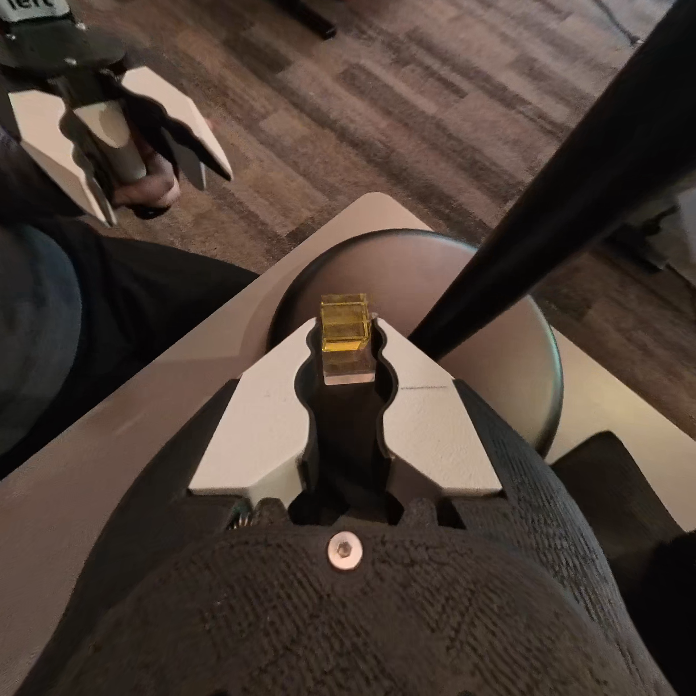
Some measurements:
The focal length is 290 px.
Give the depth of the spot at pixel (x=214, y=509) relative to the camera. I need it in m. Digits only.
0.060
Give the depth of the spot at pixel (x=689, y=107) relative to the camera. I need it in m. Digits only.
0.056
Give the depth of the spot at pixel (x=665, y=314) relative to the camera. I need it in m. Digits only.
1.113
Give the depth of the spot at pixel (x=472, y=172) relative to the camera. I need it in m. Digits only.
1.255
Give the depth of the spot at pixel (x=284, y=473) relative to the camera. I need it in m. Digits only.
0.068
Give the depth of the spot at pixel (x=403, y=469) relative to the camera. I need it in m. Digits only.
0.069
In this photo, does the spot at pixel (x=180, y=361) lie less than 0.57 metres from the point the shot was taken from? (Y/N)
Y
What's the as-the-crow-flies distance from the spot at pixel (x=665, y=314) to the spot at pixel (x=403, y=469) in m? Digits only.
1.595
